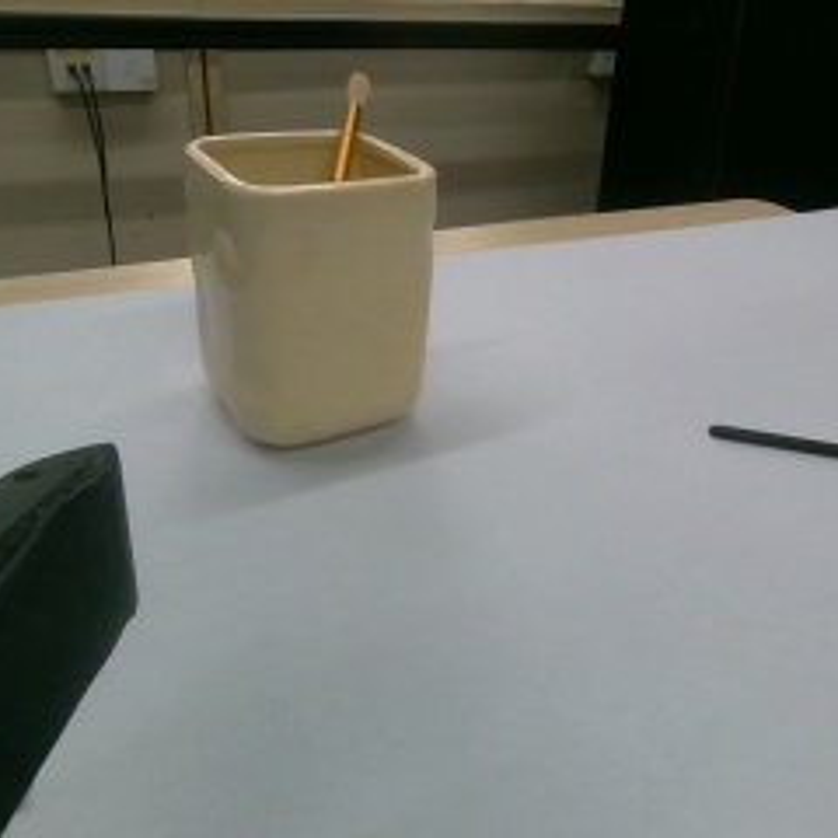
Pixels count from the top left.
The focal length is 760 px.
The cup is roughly 9.3 centimetres across.
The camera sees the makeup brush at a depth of 32.6 centimetres.
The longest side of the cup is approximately 13.4 centimetres.
